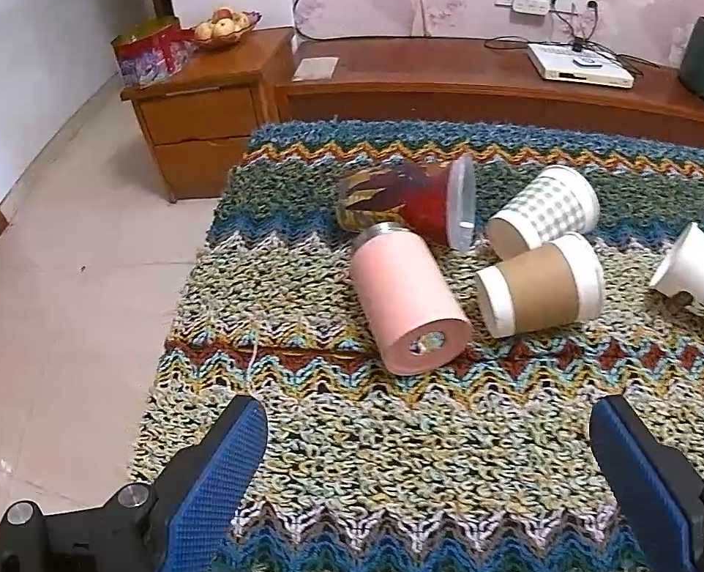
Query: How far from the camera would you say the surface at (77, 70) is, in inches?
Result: 79.3 in
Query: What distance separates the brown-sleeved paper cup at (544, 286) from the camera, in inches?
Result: 11.7 in
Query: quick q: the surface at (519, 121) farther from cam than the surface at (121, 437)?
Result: yep
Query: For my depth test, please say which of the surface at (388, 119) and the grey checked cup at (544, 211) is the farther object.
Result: the surface at (388, 119)
